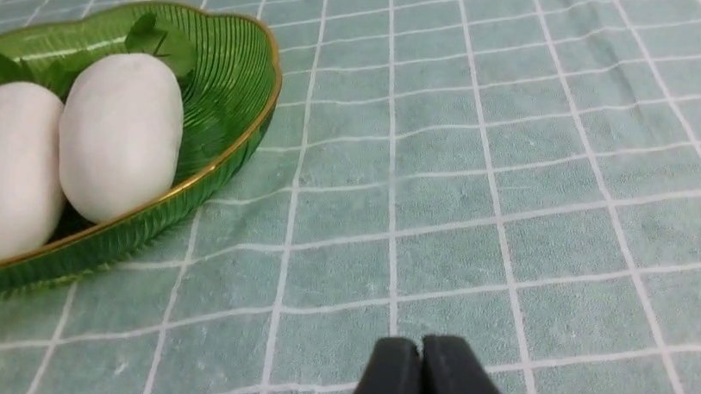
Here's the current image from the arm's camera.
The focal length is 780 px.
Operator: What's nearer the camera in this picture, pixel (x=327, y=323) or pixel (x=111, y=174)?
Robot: Pixel (x=327, y=323).
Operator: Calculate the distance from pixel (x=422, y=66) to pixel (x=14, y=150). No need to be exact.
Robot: 226 millimeters.
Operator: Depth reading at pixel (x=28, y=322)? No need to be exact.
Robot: 347 millimeters.
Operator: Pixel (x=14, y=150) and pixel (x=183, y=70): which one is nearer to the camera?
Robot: Pixel (x=14, y=150).
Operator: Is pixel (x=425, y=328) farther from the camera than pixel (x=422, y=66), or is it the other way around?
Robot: Pixel (x=422, y=66).
